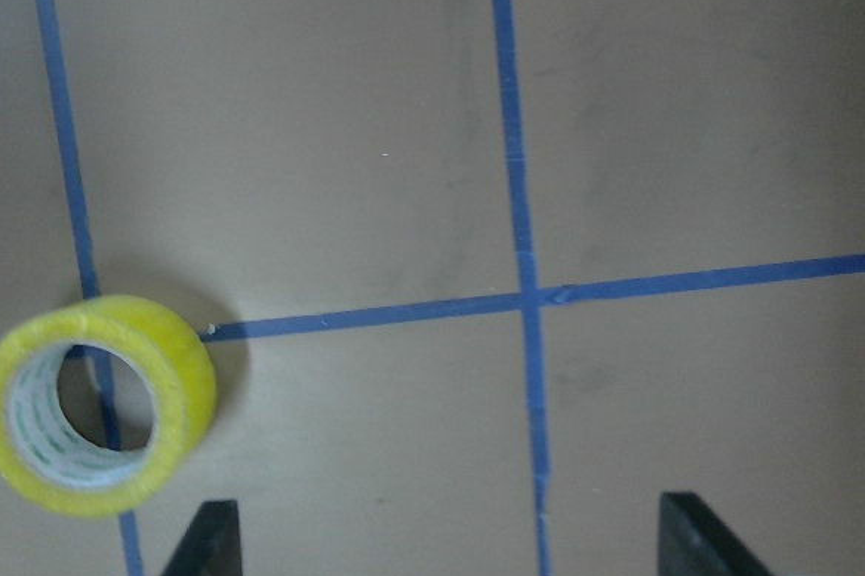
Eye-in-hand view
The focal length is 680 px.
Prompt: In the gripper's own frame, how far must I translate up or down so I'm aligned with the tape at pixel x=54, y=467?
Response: down: 0.069 m

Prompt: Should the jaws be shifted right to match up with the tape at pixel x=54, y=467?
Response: no

